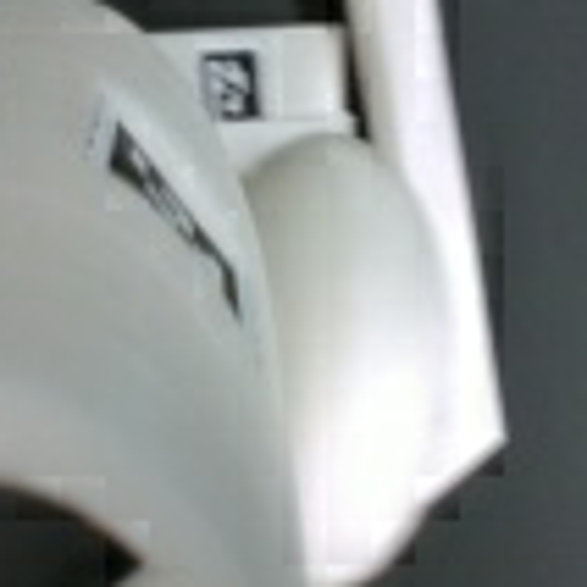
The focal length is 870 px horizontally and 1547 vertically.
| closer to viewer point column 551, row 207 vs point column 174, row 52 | point column 174, row 52 |
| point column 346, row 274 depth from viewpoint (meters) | 0.189 |
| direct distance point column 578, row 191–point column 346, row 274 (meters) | 0.197 |
